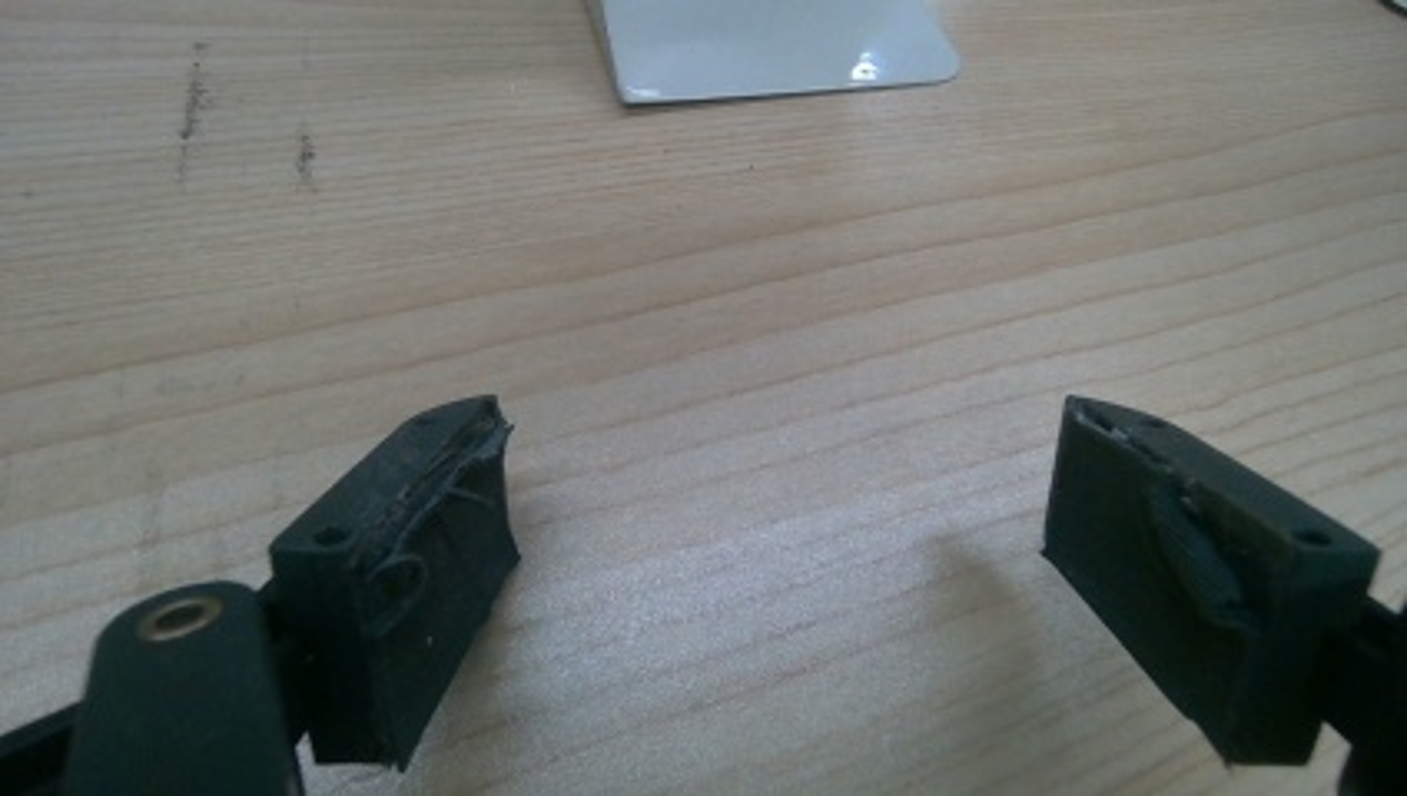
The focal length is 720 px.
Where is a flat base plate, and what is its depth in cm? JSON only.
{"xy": [771, 48], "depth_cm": 16.6}
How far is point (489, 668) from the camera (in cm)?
9.8
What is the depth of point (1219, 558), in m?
0.069
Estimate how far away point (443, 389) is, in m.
0.117
